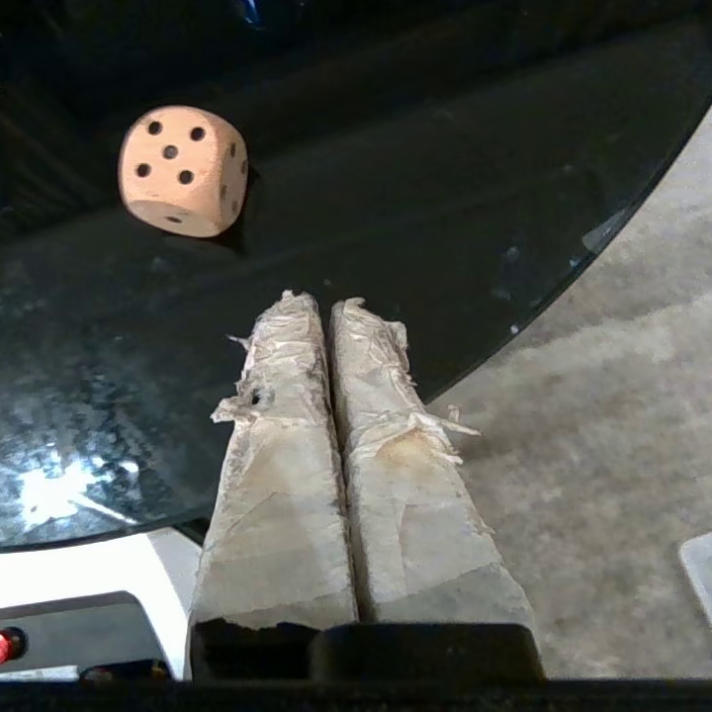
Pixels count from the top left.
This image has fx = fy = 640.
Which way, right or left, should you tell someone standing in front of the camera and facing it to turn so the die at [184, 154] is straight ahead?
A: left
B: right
B
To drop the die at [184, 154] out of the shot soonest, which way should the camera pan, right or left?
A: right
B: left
A
